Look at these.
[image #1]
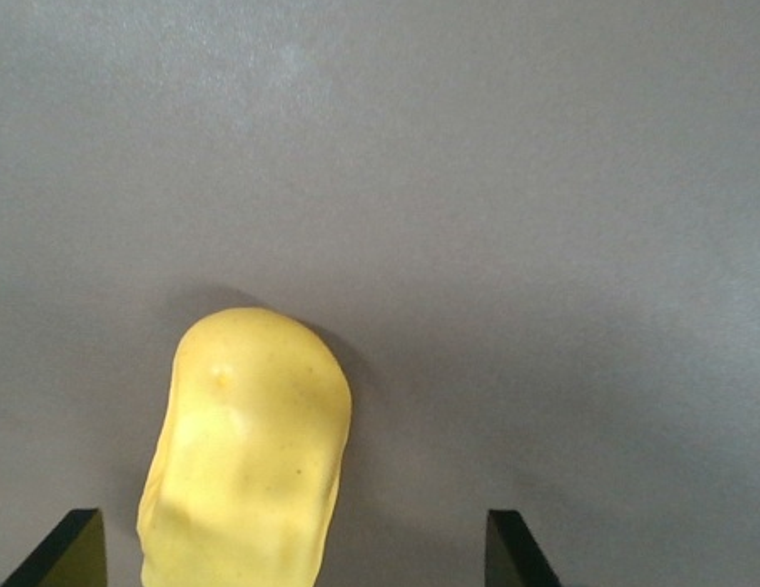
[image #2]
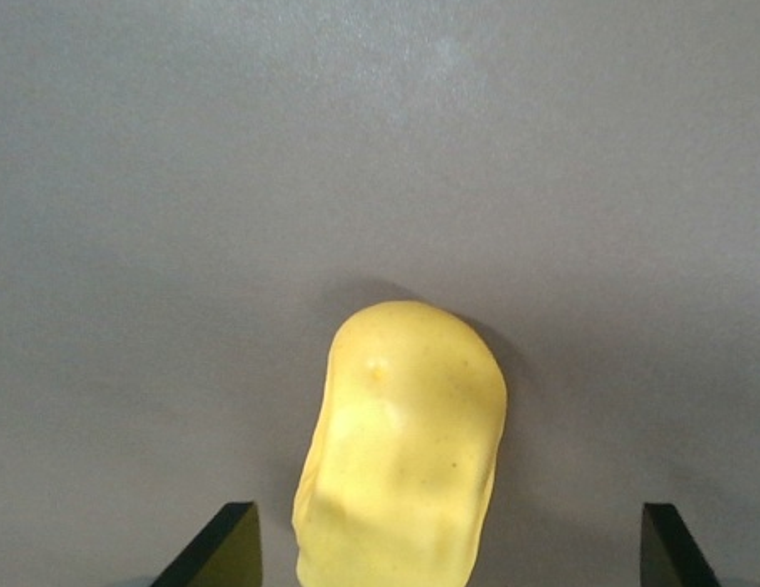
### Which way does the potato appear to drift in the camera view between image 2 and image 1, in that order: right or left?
Left.

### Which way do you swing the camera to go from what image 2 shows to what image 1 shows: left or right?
Right.

